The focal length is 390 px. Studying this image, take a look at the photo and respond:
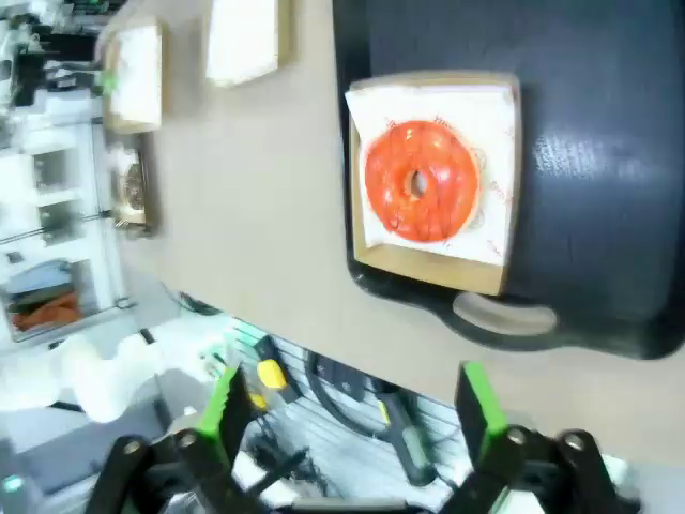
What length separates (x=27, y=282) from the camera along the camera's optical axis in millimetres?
2741

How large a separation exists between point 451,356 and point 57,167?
13.432ft

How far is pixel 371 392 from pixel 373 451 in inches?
5.89

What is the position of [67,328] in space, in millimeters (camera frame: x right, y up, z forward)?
(-2784, -621, 3137)

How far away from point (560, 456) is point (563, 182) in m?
0.20

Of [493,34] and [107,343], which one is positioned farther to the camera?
[107,343]

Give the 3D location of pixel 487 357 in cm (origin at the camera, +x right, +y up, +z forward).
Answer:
(11.7, -7.7, 30.6)

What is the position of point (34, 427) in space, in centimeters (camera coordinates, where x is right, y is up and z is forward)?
(-329.0, -170.3, 287.0)

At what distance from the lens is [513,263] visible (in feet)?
0.89

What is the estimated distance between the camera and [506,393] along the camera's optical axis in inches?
11.88

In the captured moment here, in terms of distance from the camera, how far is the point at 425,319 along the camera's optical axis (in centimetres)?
34.0

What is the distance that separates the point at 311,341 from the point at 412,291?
18.3 cm

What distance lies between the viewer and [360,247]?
0.33m

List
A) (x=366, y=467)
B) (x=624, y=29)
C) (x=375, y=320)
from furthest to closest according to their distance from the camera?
1. (x=366, y=467)
2. (x=375, y=320)
3. (x=624, y=29)

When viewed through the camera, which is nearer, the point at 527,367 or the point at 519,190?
the point at 519,190

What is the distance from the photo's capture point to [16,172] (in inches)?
104.42

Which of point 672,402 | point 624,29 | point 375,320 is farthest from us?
point 375,320

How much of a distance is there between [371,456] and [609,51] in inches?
27.74

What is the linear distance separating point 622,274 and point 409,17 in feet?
0.82

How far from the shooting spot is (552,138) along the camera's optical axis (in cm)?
22.7

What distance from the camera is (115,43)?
0.43m

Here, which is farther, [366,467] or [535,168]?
[366,467]

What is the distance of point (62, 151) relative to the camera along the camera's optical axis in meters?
2.99
